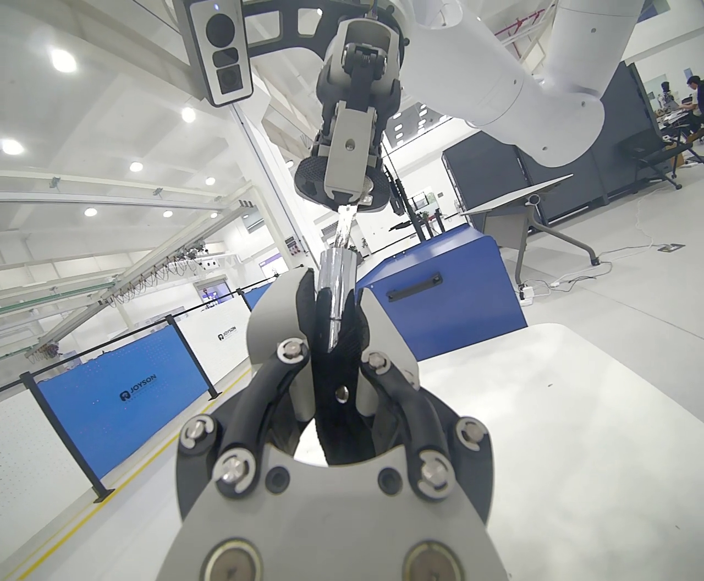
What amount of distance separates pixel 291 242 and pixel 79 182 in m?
3.50

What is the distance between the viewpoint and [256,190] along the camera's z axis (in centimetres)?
524.3

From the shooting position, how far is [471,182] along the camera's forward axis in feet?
11.61

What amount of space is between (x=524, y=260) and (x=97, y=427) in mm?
4627

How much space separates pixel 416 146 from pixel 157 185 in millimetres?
5228

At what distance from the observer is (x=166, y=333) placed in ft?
10.48

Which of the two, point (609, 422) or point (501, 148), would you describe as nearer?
point (609, 422)

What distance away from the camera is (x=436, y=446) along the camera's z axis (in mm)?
65

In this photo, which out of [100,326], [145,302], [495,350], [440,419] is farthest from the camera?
[145,302]

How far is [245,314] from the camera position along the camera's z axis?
453.4 centimetres

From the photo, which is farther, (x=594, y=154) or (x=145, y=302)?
(x=145, y=302)

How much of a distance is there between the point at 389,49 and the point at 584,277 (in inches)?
101.05

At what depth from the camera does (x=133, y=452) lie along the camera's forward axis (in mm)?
2427

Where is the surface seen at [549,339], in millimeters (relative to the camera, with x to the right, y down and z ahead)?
(401, 84, 482)

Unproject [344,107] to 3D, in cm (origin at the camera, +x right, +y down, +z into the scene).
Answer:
(0.4, -10.3, 14.1)

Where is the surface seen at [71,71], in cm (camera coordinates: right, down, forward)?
(-279.6, -236.1, 240.7)

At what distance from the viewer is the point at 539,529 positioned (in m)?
0.22

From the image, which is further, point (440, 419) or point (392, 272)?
point (392, 272)

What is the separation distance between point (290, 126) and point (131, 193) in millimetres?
3382

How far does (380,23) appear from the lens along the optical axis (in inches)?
5.95

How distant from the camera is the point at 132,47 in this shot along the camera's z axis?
2.66 metres

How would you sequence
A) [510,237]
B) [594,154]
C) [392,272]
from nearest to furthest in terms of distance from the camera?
[392,272]
[510,237]
[594,154]
